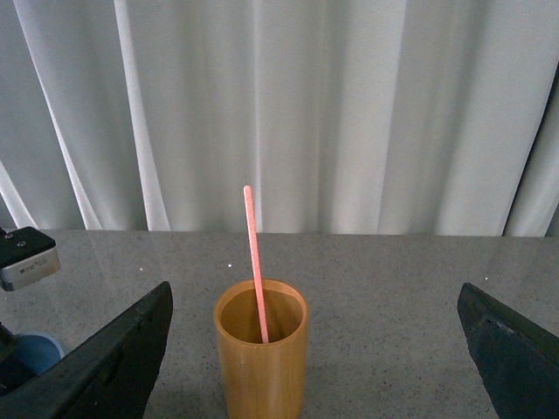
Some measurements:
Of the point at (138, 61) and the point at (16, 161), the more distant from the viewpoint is the point at (16, 161).
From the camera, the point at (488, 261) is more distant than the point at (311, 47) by 0.076 metres.
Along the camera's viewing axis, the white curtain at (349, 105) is 0.538 metres out.
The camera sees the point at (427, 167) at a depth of 0.598 metres.
